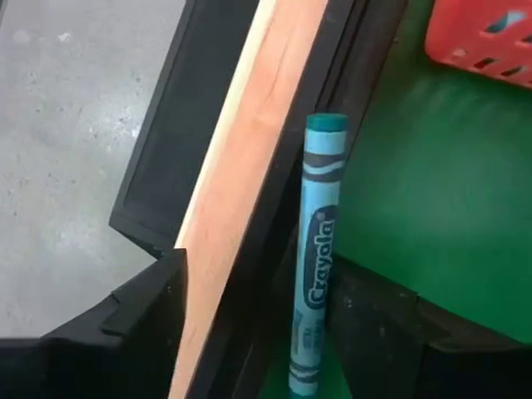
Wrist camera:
For the jaws to reach the blue crayon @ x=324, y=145, they need to travel 0.5 inches to the right, 1.6 inches up and 0.7 inches back.
Relative to the end effector, the orange basket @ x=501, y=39 falls on the right.
Measured in the wrist cam image, the orange basket's vertical distance from the end effector's aim line is 2.4 inches up.
